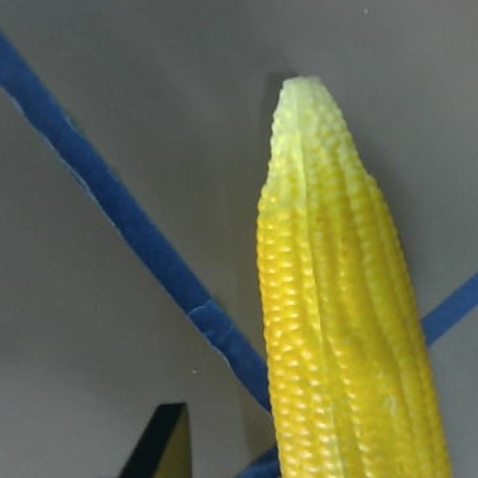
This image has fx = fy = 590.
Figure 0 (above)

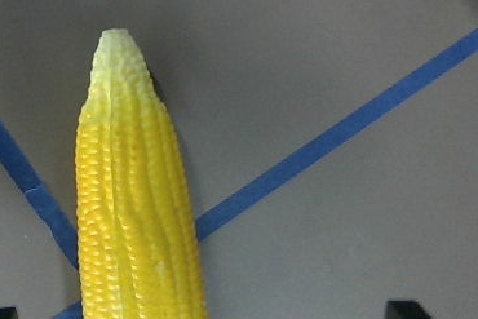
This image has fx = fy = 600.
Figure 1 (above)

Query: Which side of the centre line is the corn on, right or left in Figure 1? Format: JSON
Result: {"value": "left"}
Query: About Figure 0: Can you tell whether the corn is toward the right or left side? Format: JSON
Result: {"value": "right"}
